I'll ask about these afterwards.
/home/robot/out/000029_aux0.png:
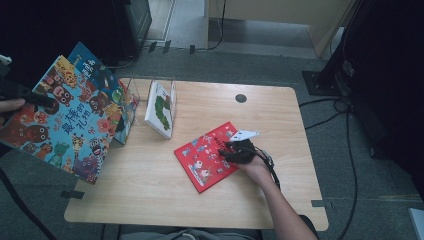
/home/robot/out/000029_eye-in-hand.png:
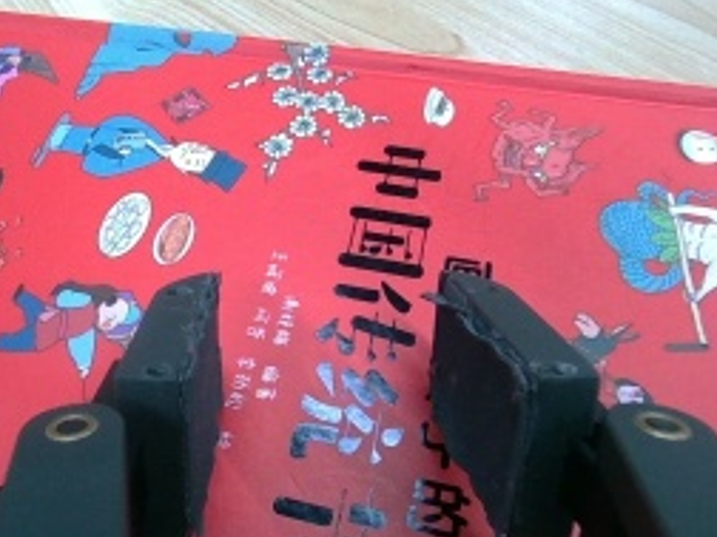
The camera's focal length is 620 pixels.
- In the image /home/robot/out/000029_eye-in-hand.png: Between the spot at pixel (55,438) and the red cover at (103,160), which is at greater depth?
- The red cover at (103,160).
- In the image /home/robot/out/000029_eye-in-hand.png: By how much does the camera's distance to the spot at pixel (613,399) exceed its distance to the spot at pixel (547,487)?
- 1.6 in.
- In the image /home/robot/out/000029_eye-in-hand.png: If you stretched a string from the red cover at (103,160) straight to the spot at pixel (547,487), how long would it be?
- 4.6 in.
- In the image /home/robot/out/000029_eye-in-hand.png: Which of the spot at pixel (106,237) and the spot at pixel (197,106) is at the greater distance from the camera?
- The spot at pixel (197,106).
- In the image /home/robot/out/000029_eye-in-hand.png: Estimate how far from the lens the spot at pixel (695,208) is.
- 5.4 in.
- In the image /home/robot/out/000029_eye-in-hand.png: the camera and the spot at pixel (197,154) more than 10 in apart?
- No.
